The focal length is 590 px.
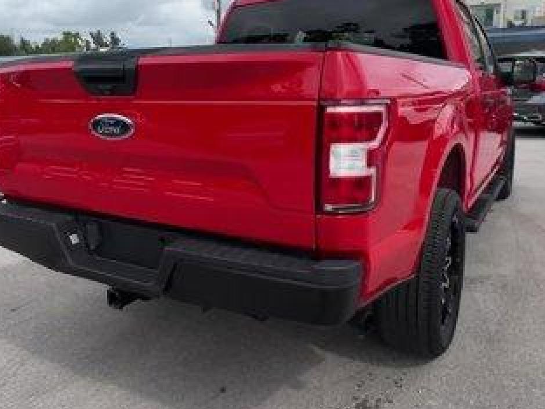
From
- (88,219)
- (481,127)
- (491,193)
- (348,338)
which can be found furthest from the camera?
(491,193)

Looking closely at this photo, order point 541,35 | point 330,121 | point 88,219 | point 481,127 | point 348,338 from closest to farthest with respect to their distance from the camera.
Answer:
1. point 330,121
2. point 88,219
3. point 348,338
4. point 481,127
5. point 541,35

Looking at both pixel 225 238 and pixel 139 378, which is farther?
pixel 139 378

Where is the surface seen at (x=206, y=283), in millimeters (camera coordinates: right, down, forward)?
(-252, 295, 2215)

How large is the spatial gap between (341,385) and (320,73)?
62.6 inches

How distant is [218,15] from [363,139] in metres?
18.1

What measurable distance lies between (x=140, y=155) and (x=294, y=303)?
0.88 meters

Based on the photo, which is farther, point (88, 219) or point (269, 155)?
point (88, 219)

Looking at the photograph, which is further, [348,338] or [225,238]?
[348,338]

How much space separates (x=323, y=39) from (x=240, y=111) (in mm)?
2076

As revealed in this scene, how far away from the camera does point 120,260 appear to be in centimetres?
260

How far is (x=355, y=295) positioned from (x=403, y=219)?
0.46 m

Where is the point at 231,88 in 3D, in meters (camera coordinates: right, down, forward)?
(-0.15, -0.42, 2.10)

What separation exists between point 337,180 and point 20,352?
2083mm

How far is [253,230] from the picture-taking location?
221cm

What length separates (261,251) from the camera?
2236 millimetres

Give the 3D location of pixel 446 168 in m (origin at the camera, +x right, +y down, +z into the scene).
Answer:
(0.91, -0.19, 3.18)

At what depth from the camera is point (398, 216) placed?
2.35m

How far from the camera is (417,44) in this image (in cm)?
375

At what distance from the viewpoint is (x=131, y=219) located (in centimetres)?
253

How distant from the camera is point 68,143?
2617 mm

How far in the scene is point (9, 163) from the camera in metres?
2.93

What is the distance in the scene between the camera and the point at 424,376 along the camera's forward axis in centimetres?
297
